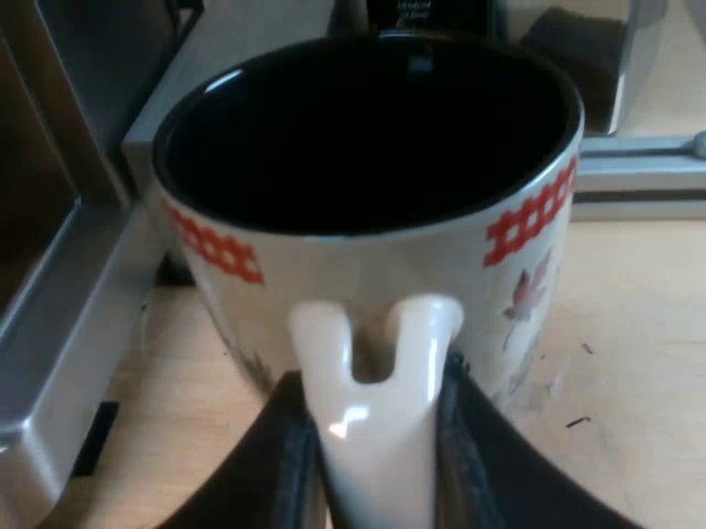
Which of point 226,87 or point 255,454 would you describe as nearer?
point 255,454

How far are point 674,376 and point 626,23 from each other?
18.2 cm

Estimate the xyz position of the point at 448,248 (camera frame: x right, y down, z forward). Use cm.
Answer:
(1.4, -0.4, 10.7)

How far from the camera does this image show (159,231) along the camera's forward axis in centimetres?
32.3

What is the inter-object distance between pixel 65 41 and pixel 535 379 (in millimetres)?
229

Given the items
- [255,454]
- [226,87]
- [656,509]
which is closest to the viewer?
[255,454]

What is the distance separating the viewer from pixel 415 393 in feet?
0.31

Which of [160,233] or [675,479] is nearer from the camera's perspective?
[675,479]

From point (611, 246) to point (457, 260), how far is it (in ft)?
0.81

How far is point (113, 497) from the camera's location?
0.26 metres

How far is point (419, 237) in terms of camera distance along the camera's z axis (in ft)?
0.34

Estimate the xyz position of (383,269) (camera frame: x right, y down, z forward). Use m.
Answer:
(0.003, -0.001, 0.106)

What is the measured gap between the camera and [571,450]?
25.5cm

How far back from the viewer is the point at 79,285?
27.6cm

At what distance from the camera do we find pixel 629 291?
0.31 m

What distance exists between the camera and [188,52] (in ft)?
1.12

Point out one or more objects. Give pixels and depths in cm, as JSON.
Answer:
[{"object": "mug", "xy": [370, 209], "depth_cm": 18.5}]

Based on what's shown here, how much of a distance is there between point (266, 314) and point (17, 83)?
20.4cm
